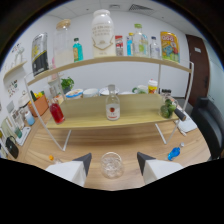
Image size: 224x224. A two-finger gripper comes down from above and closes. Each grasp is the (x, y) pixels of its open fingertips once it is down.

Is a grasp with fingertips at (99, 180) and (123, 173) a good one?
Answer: No

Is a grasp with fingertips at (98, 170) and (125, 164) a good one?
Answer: Yes

